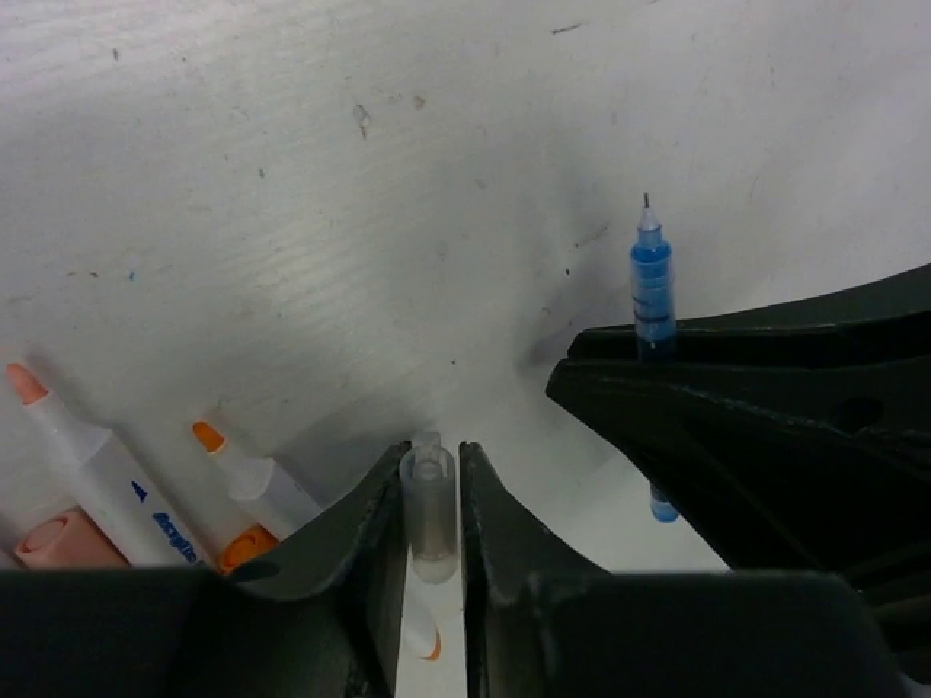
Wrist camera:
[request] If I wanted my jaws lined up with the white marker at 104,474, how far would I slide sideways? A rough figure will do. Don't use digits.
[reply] Seven centimetres to the left
